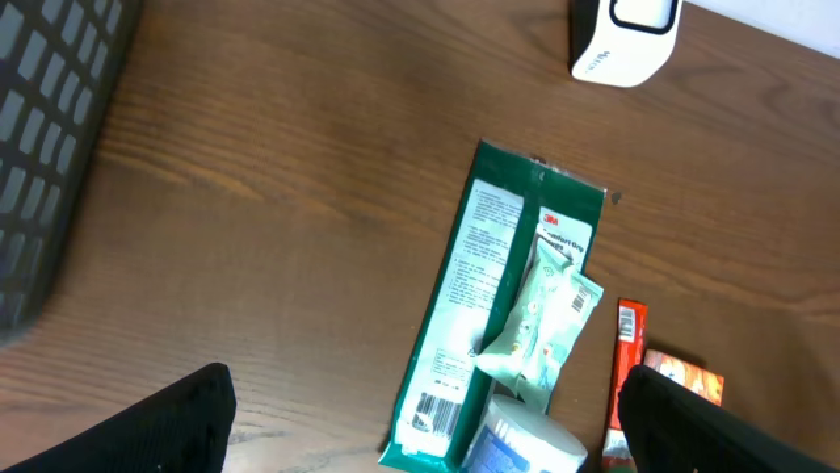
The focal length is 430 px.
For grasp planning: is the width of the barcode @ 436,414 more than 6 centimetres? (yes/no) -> no
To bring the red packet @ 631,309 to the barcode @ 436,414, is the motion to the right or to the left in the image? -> left
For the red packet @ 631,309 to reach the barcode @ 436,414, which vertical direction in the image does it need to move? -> down
